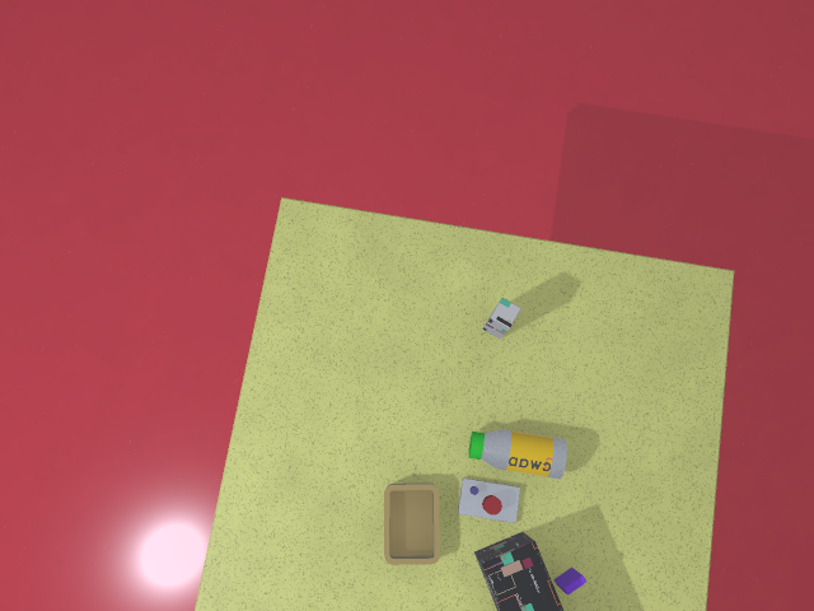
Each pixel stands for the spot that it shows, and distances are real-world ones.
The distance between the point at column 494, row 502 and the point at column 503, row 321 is 8 inches.
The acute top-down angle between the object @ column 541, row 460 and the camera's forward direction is 82°.
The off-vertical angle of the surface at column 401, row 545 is 90°.
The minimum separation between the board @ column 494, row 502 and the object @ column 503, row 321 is 7 inches.
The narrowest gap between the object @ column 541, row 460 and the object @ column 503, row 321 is 4 inches.
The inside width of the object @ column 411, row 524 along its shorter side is 2 inches.
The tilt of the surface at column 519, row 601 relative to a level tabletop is 0°.
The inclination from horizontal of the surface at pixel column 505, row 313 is 0°.
